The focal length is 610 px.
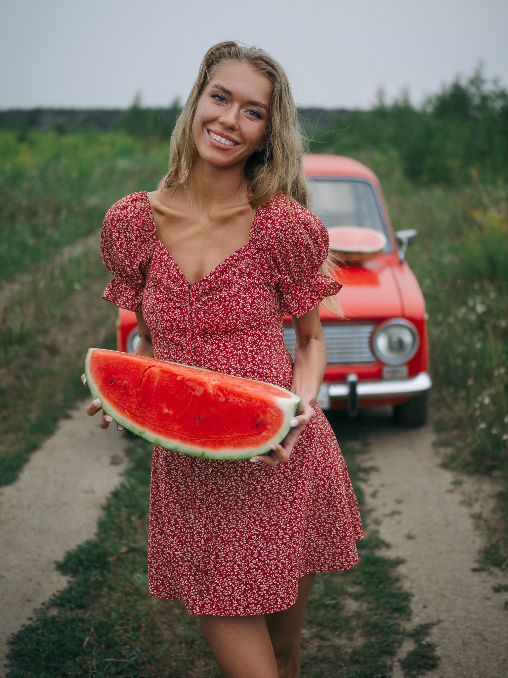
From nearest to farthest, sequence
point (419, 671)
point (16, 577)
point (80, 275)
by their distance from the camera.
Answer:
point (419, 671) → point (16, 577) → point (80, 275)

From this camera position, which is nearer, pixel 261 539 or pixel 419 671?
pixel 261 539

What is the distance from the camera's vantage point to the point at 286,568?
1908mm

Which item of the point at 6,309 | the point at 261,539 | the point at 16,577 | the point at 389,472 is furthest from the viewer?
the point at 6,309

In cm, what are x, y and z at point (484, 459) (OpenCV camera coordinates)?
(177, 92, 467)

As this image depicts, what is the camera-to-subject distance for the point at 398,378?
489 cm

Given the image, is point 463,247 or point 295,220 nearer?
point 295,220

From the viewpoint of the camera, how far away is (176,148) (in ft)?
7.12

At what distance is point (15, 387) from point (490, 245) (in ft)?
19.7

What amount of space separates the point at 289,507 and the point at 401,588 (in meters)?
1.82

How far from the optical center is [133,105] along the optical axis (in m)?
36.8

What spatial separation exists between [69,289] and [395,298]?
17.5 ft

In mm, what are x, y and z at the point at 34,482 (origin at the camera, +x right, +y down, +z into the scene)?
(-1659, 1088, 4605)

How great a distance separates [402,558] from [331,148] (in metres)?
26.9

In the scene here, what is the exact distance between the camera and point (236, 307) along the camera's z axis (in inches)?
74.6

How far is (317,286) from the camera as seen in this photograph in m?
2.01

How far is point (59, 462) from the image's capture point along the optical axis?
4.91 metres

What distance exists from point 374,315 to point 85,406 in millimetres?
3044

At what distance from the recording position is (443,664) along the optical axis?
281 cm

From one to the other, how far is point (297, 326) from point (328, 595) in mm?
1937

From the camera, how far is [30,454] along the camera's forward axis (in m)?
5.04

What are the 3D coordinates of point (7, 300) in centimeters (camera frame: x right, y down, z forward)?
(-316, -50, 780)

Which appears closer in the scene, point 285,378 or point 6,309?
point 285,378
